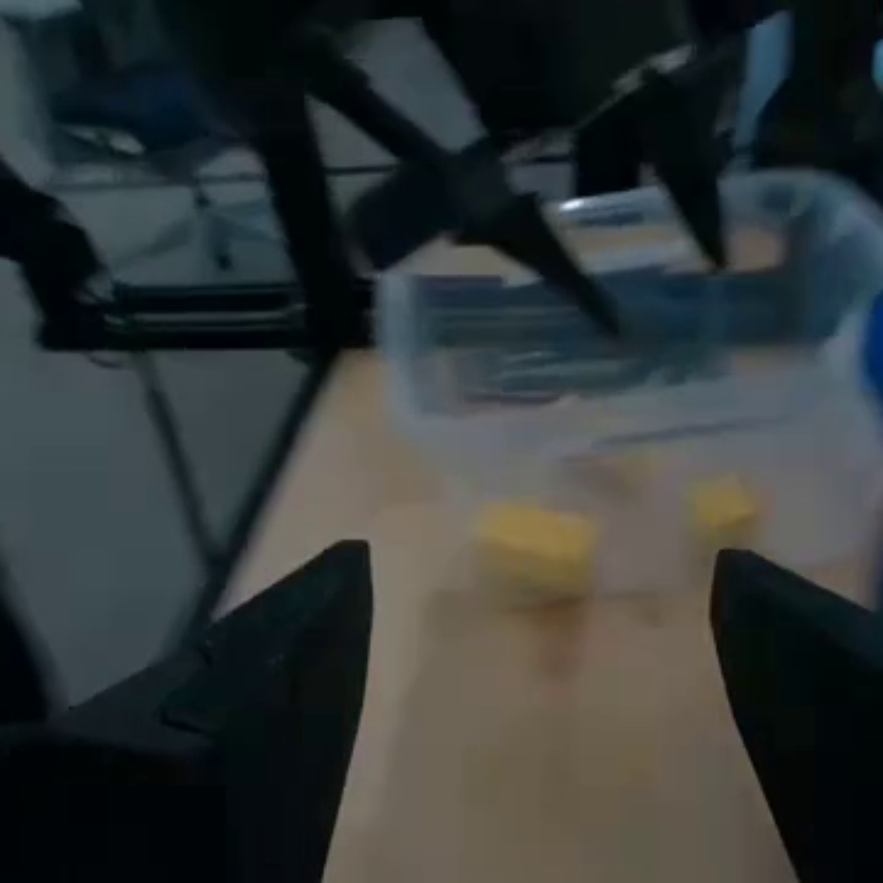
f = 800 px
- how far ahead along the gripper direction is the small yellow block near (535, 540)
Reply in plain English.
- To be level with the small yellow block near (535, 540), the gripper must still advance 28.5 cm.
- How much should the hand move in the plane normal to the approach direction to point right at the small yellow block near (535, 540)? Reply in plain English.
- In gripper coordinates, pointing the fingers straight at the small yellow block near (535, 540) calls for a shift of 2.5 cm to the right and 14.2 cm down.
